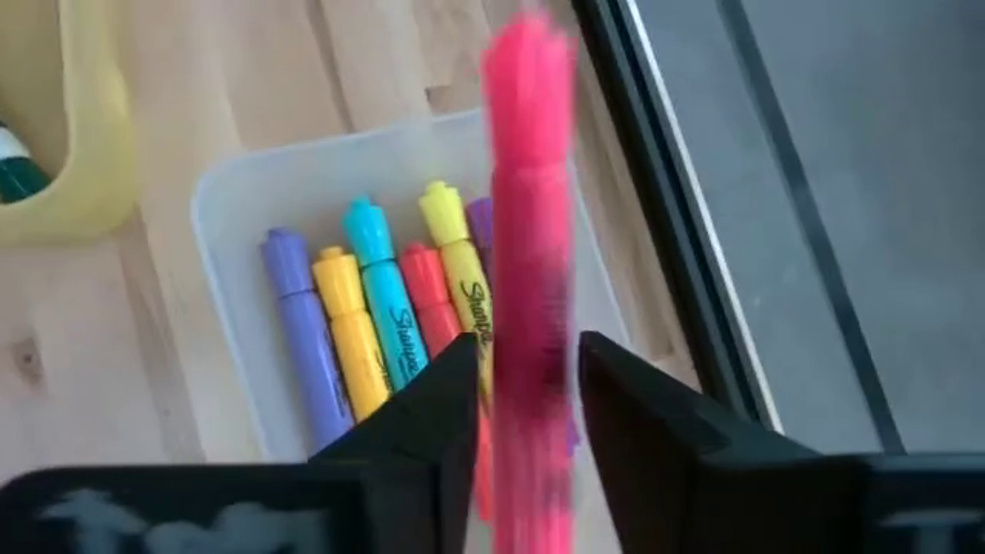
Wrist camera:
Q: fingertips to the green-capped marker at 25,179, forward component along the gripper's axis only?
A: 9.0 centimetres.
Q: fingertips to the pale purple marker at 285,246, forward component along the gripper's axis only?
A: 10.1 centimetres.
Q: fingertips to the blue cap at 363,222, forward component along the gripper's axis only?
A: 11.2 centimetres.
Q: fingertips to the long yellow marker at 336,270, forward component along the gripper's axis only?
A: 10.1 centimetres.
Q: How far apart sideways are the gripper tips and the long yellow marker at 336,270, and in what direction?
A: 7.5 centimetres to the left.
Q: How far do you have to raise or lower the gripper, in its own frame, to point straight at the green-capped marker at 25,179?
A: 2.4 centimetres up.
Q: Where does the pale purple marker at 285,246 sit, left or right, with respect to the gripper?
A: Left.
